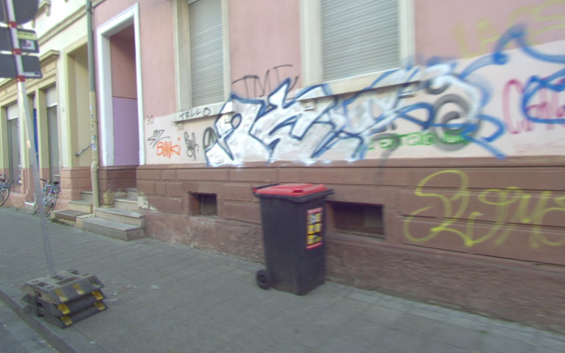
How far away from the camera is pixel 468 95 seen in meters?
3.07

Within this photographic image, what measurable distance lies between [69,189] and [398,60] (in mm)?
8243

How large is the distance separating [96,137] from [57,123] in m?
1.06

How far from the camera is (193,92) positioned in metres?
5.74

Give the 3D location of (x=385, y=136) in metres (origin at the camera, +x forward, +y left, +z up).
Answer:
(3.57, -1.00, 0.38)

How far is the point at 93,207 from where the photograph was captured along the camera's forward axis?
788 centimetres

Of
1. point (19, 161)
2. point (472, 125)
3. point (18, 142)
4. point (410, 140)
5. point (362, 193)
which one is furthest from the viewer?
point (19, 161)

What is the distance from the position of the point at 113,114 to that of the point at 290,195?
567 centimetres

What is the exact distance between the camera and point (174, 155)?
588cm

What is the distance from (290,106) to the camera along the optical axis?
4270 millimetres

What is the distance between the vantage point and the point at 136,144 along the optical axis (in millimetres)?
7992

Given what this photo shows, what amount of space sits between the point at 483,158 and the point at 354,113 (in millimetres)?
1252

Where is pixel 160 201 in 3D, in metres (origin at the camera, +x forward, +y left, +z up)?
(6.07, 2.01, -0.39)

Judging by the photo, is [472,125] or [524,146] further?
[472,125]

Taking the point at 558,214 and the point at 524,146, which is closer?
the point at 558,214

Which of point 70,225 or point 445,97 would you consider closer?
point 445,97

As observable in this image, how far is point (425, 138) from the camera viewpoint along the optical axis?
3315mm

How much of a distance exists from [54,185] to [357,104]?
29.5 ft

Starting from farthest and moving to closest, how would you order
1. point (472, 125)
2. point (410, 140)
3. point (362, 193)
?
point (362, 193)
point (410, 140)
point (472, 125)

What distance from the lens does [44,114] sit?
33.7 ft

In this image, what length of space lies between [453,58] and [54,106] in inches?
421

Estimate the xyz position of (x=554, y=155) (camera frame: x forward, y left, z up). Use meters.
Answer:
(2.70, -1.98, 0.15)

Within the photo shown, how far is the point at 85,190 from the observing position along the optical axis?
8953 mm
